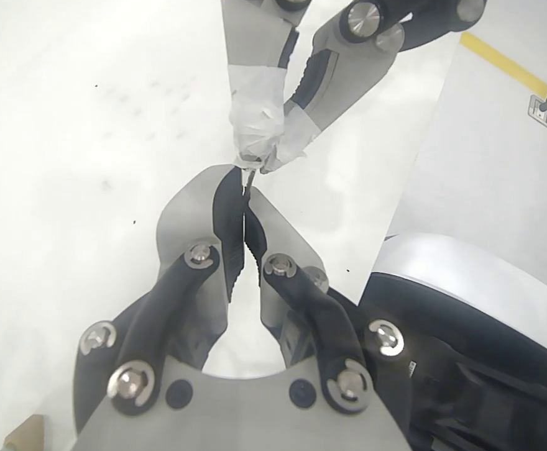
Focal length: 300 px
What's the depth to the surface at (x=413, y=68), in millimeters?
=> 315 mm.
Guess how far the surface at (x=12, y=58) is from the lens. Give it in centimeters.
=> 20.7 cm.
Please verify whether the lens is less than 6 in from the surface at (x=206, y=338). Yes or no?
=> Yes.
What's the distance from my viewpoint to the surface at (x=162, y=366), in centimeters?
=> 6.8 cm.
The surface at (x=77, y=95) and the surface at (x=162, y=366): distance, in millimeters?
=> 242 mm.
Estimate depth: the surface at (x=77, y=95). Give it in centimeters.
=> 21.6 cm.
